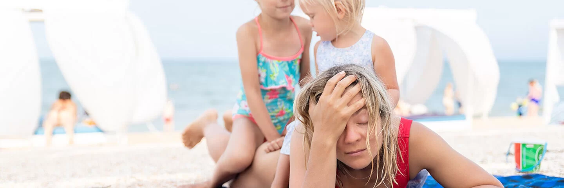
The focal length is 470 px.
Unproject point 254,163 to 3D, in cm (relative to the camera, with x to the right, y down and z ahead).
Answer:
(-18, 45, 307)

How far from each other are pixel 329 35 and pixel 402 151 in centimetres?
99

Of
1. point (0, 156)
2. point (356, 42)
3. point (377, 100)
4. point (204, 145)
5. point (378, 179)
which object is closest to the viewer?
point (377, 100)

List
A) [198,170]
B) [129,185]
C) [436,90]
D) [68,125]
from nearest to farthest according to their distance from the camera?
[129,185]
[198,170]
[68,125]
[436,90]

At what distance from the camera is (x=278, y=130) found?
135 inches

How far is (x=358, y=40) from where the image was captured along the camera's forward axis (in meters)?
2.75

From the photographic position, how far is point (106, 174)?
173 inches

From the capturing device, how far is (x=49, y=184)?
12.7 feet

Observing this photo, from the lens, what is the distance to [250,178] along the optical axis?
313 centimetres

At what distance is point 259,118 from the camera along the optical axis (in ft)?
10.0

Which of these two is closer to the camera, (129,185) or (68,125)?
(129,185)

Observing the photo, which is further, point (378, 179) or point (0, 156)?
point (0, 156)

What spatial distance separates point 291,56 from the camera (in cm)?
325

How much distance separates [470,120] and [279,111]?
868 centimetres

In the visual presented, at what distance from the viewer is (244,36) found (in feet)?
10.3

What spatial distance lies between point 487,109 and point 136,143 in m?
8.09

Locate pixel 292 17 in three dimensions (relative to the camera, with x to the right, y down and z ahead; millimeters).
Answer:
(79, -566, 3469)

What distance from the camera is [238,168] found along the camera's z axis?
3025mm

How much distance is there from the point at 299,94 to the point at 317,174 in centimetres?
34

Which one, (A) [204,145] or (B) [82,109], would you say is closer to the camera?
(A) [204,145]

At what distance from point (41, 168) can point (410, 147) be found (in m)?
4.32

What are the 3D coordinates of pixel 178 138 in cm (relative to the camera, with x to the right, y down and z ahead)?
(-243, 105, 1109)

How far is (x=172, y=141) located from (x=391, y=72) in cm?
835
